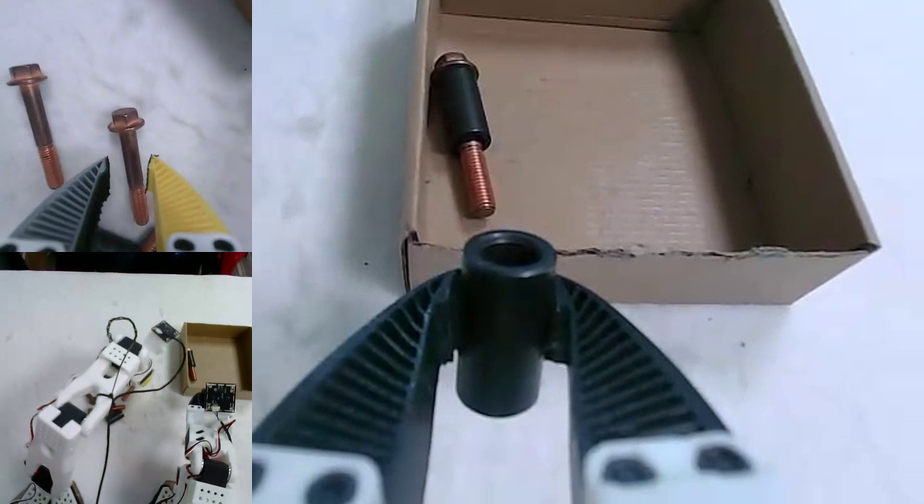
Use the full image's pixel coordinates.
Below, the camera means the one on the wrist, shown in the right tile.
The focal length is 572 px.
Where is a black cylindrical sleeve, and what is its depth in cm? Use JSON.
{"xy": [507, 327], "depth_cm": 12.4}
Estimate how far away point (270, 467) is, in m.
0.072
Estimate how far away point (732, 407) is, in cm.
20.9
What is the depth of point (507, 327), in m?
0.124
